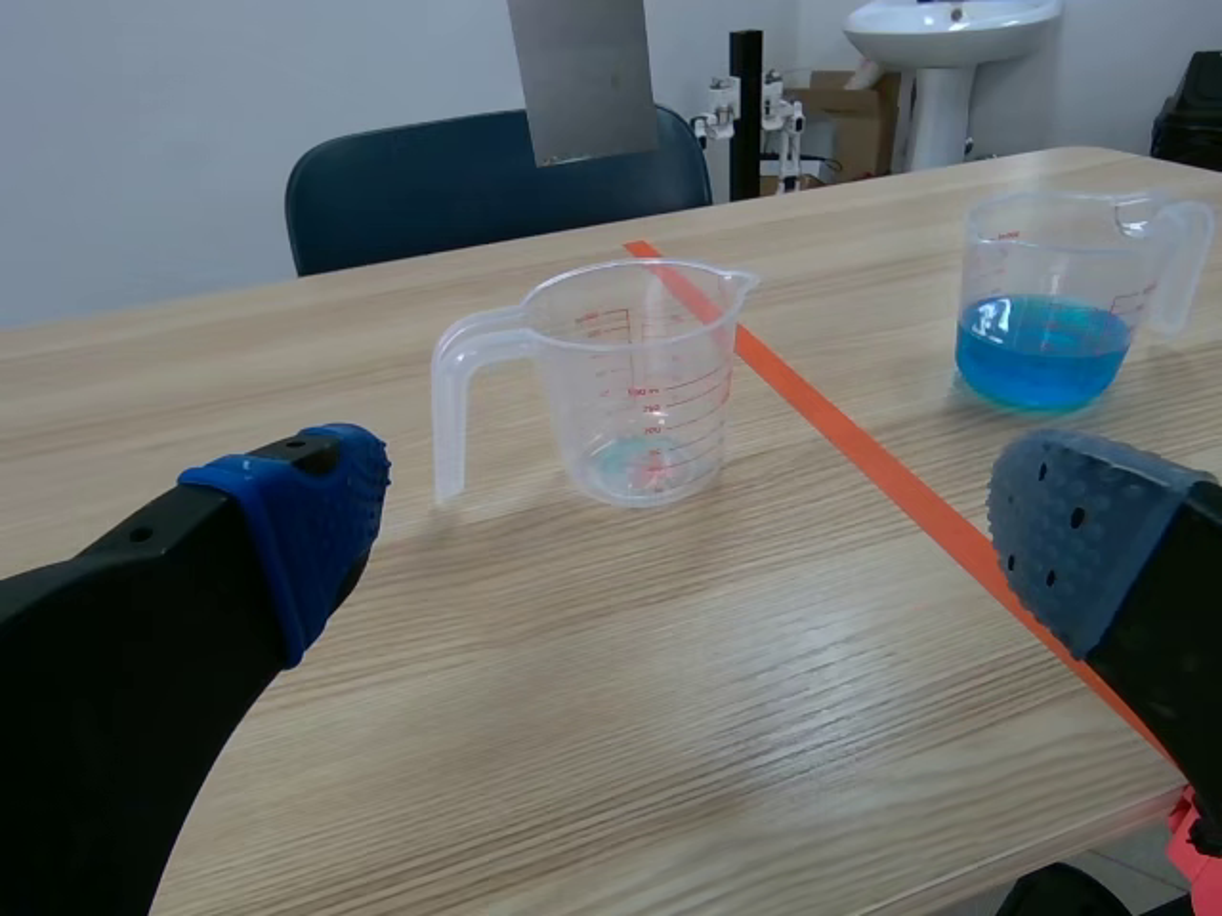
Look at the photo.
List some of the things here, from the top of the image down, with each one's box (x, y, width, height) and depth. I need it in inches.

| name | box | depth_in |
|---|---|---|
| cardboard box | [785, 71, 114, 112] | 57.5 |
| dark blue chair | [286, 107, 426, 170] | 28.0 |
| clear plastic measuring cup | [957, 193, 257, 215] | 13.7 |
| orange tape strip | [624, 240, 543, 516] | 12.2 |
| clear plastic measuring cup | [432, 260, 326, 246] | 11.5 |

